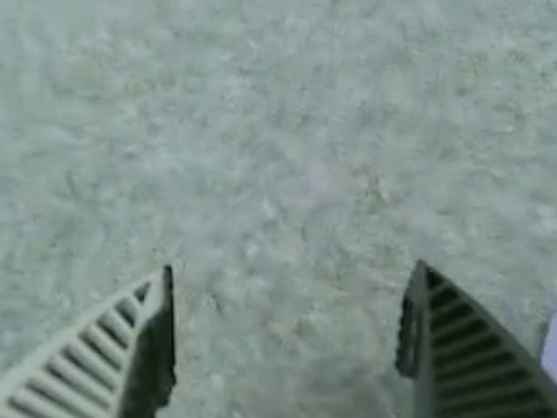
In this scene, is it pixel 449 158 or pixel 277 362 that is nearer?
pixel 277 362

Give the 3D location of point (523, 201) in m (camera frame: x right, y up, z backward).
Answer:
(0.107, 0.004, -0.343)

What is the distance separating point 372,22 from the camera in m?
0.402

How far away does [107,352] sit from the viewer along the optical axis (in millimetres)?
109

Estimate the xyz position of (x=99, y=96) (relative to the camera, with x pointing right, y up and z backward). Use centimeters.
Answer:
(-8.6, 5.4, -36.0)

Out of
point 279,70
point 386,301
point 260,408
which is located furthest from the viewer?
point 279,70

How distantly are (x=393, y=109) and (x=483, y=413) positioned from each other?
28.0cm

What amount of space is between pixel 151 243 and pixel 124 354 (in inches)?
8.25

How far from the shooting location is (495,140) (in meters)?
0.362

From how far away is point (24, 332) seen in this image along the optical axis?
289 millimetres

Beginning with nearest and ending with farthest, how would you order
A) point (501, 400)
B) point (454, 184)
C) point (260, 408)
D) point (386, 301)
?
1. point (501, 400)
2. point (260, 408)
3. point (386, 301)
4. point (454, 184)

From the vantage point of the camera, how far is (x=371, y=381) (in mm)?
290

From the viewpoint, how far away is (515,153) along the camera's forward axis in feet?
1.175

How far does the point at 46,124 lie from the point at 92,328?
0.253 metres

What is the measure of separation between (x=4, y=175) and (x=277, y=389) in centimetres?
15.0

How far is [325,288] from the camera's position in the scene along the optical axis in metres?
0.311

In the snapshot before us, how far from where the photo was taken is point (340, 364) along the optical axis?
293mm

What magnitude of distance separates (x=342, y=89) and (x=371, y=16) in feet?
0.188

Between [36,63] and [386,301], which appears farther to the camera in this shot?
[36,63]

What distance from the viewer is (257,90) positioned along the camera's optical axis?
36.9 cm

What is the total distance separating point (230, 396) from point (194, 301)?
0.040 metres

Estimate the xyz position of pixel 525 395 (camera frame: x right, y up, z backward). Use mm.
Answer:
(32, -24, -102)

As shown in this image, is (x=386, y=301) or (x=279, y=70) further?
(x=279, y=70)
